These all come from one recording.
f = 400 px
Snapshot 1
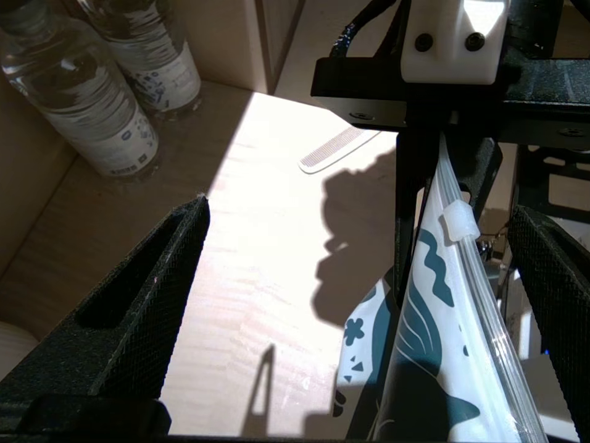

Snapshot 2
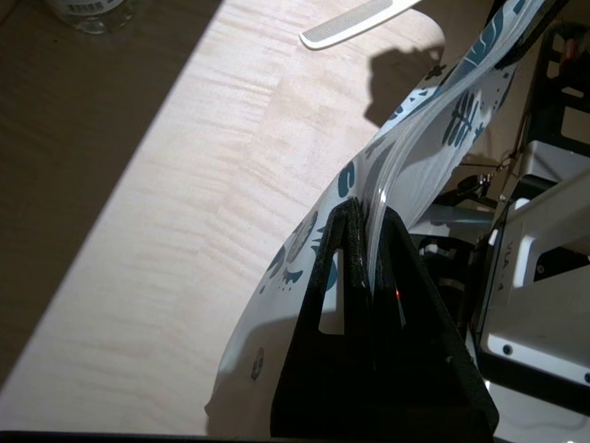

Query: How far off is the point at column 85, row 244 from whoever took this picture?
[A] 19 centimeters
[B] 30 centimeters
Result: [B]
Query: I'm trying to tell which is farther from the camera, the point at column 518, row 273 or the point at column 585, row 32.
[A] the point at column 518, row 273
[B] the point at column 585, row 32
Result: [B]
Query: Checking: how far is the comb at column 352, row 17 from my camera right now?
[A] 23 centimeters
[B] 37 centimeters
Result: [B]
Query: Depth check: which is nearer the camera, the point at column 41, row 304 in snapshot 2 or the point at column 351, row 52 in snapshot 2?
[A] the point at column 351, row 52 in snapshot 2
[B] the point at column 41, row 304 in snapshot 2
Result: [B]
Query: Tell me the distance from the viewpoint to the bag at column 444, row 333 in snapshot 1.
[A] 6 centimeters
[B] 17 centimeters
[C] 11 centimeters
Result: [C]
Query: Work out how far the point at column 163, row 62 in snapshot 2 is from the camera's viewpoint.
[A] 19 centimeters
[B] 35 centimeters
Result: [B]
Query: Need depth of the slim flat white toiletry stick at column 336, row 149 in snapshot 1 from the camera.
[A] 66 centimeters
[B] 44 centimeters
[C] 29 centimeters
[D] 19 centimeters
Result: [B]
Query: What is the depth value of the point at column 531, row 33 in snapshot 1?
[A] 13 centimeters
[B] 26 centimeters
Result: [A]
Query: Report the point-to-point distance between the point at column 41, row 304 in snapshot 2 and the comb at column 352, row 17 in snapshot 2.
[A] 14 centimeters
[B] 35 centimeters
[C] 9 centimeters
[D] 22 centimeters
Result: [B]
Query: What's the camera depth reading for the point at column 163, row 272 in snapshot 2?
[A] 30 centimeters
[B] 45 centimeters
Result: [A]
